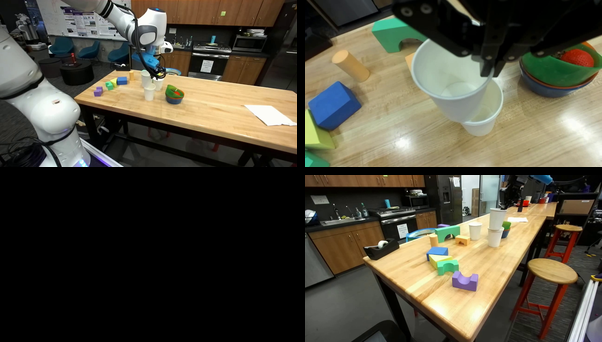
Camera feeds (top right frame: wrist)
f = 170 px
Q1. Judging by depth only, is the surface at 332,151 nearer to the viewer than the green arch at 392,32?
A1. yes

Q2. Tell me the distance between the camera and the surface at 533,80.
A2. 30.5 cm

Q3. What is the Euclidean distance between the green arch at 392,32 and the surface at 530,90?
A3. 34.1 cm

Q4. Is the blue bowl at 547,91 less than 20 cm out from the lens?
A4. no

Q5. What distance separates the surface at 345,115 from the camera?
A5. 37.4 cm

